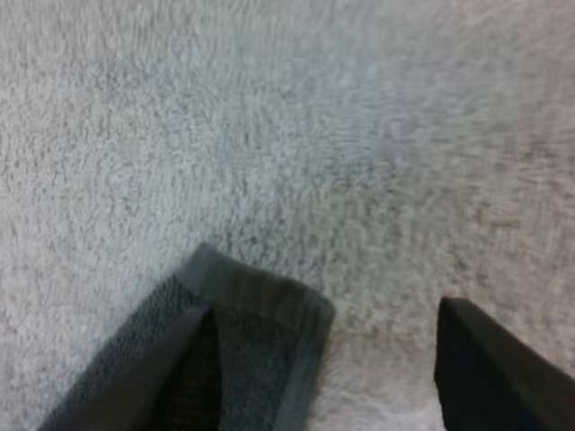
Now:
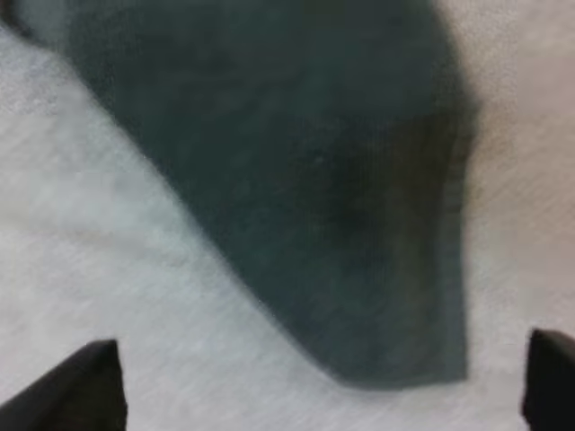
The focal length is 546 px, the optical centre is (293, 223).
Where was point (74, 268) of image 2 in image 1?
out of view
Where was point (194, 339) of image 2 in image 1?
out of view
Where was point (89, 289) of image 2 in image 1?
out of view
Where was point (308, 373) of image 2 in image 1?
out of view
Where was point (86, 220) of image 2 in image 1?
out of view
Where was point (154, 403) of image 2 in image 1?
out of view
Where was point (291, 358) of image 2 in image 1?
out of view
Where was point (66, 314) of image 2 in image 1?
out of view
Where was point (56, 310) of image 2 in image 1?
out of view
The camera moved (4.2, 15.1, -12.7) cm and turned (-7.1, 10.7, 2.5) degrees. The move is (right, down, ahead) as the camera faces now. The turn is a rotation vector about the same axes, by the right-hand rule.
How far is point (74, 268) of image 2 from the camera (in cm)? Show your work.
In image 1: out of view, so can't triangulate
Depth by eye: about 31.1 cm
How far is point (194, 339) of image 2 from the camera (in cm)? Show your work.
In image 1: out of view, so can't triangulate
Depth by eye: about 30.7 cm
